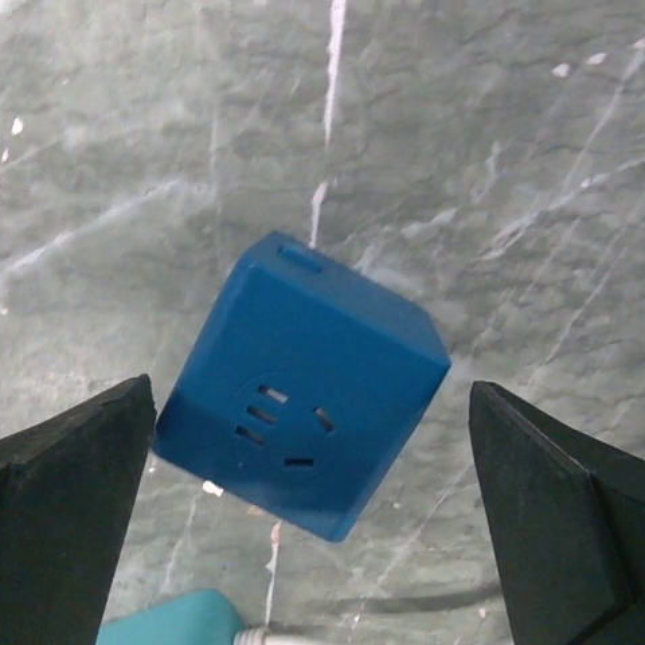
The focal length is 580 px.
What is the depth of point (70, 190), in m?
0.194
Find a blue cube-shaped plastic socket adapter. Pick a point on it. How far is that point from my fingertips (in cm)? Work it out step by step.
Where the fingertips would meet: pixel (311, 393), depth ≈ 14.9 cm
Blue cube-shaped plastic socket adapter: pixel (317, 363), depth ≈ 14.2 cm
Ahead = object depth - fingertip depth = 14.2 - 14.9 = -0.7 cm
Right of the fingertips ≈ 0.2 cm
Down from the fingertips ≈ -0.8 cm
Straight-line distance = √(ahead² + right² + down²) = √((-0.7)² + 0.2² + (-0.8)²) = 1.1 cm
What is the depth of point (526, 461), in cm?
10.6
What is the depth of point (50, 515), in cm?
9.6
